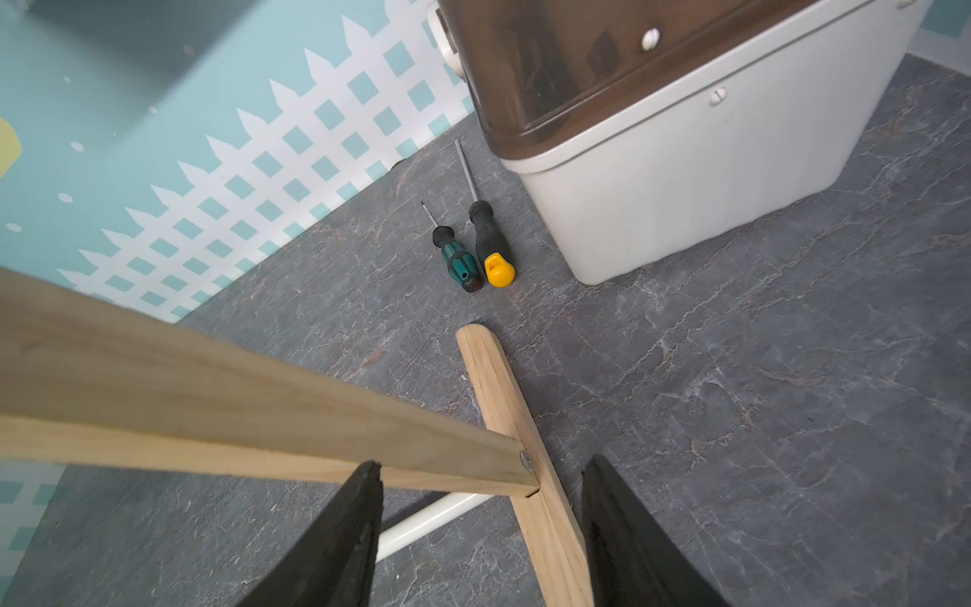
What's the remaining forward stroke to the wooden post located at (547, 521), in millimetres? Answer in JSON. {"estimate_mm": 57}
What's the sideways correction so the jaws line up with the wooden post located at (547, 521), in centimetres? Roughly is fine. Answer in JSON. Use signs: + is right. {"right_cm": 4}
